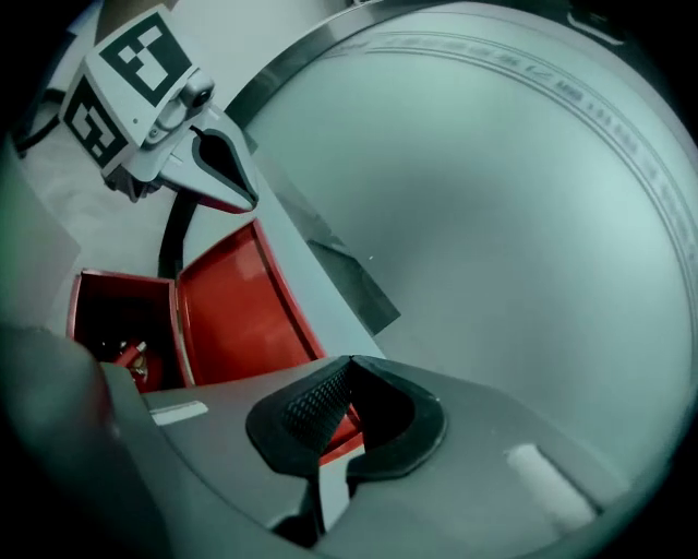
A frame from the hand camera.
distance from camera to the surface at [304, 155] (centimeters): 25.4
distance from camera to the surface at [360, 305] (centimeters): 18.2
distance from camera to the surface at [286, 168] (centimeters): 27.4
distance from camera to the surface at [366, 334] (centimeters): 17.5
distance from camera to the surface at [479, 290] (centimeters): 12.9
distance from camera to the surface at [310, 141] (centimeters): 25.3
